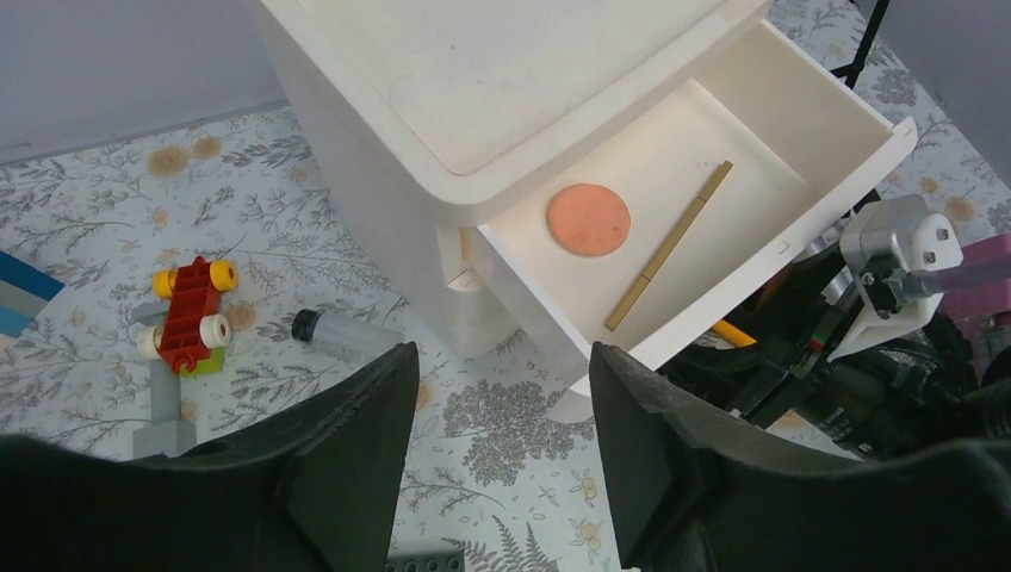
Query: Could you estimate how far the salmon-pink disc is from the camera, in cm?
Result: Depth: 32.9 centimeters.
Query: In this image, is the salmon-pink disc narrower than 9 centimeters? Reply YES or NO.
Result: YES
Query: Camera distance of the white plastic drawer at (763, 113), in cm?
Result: I'd estimate 35.7 centimeters.
